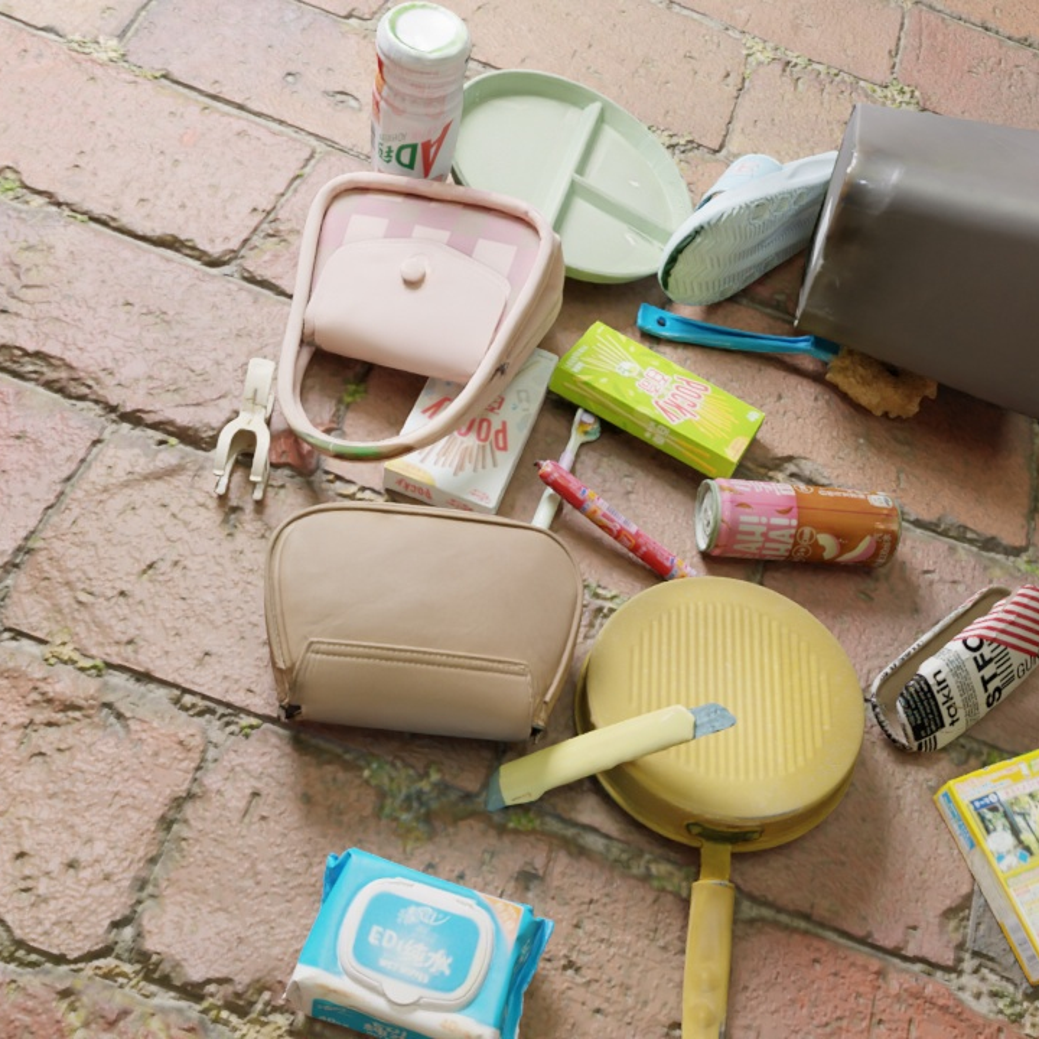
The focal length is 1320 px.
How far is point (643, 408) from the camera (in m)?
1.013
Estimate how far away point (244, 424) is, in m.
0.912
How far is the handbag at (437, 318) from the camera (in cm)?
97.0
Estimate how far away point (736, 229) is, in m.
1.082
